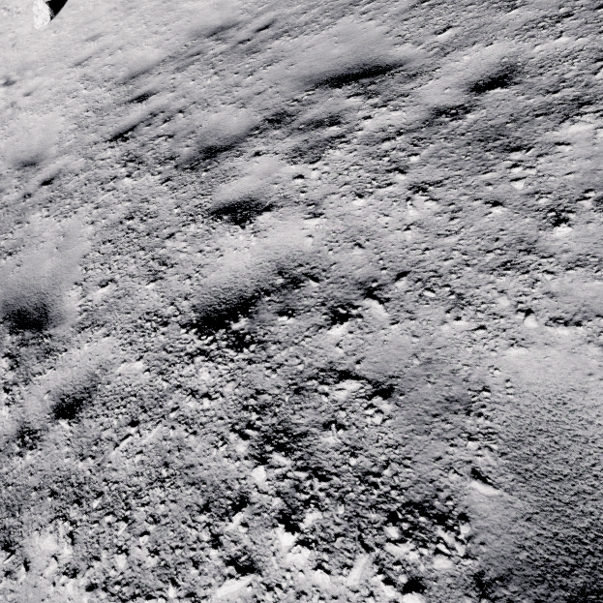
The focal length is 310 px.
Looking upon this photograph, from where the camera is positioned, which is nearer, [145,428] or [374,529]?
[374,529]

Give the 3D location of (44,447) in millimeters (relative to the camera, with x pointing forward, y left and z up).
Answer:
(2228, 1844, -1046)

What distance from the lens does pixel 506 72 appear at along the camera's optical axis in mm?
2462

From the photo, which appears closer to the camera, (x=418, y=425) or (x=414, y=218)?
(x=418, y=425)

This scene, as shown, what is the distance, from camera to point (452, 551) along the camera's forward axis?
120 centimetres

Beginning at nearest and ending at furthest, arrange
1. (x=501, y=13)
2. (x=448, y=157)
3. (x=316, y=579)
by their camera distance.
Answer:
1. (x=316, y=579)
2. (x=448, y=157)
3. (x=501, y=13)

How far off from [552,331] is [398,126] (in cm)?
201

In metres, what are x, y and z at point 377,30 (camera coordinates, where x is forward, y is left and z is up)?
(3.53, -0.88, 3.12)

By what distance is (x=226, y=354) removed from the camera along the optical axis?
2.08 m

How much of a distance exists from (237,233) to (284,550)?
2.14 m

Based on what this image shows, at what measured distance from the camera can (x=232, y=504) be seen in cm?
158

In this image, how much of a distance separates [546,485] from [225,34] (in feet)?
23.6

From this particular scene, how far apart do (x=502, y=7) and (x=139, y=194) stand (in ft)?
13.6

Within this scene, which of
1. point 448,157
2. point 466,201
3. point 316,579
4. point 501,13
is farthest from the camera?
point 501,13

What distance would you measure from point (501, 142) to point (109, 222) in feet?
12.4

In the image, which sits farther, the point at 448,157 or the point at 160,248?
the point at 160,248

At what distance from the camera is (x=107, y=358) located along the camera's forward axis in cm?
244

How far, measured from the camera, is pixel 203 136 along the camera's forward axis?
3.68m

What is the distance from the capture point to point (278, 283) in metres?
2.22

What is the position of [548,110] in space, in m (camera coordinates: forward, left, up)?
(2.13, -1.71, 1.32)

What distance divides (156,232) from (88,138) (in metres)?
3.46

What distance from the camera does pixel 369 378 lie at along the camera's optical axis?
5.40 ft

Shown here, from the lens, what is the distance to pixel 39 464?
2173 millimetres
